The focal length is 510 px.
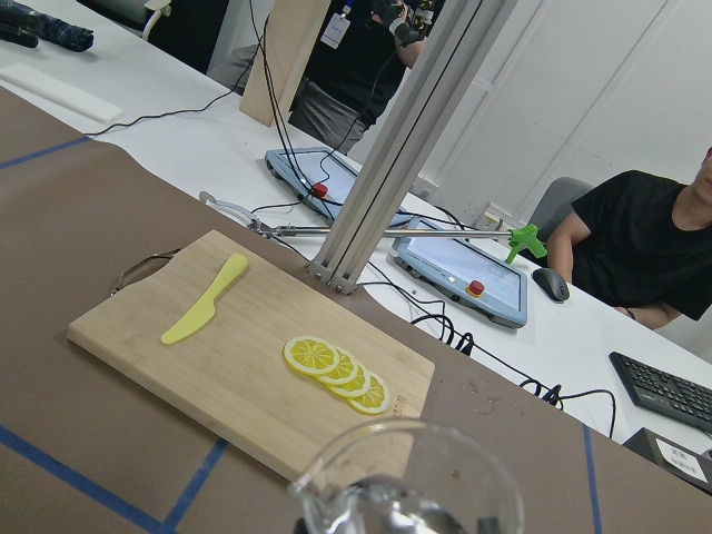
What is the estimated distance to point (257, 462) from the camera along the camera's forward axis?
0.450 metres

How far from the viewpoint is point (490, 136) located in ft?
7.967

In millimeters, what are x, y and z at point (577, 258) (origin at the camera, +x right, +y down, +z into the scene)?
(726, -22, 1693)

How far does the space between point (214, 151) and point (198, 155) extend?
0.046 m

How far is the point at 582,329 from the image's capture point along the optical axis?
3.828 ft

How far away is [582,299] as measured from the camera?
1.295m

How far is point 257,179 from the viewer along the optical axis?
1055 mm

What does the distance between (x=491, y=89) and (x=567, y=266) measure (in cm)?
107.3

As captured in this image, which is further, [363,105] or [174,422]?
[363,105]

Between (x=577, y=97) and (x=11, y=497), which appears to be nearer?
(x=11, y=497)

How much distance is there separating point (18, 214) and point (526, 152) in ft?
7.363

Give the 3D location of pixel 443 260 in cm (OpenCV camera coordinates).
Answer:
(17.8, -0.9, 106.8)

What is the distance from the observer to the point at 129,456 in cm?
40.7

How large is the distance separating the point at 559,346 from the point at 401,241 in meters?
0.391

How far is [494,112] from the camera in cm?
237.4

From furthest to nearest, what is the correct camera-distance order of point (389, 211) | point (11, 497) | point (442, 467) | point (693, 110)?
point (693, 110) → point (389, 211) → point (11, 497) → point (442, 467)

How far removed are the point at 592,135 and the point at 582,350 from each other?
1553mm

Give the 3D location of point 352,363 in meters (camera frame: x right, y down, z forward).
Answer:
(-0.006, 0.106, 0.556)

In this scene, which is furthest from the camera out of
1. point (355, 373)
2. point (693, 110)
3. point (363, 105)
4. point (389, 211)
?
point (693, 110)

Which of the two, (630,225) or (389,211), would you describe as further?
(630,225)

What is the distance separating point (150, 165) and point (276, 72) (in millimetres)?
449

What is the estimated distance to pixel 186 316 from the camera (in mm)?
517

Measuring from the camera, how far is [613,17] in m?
2.087
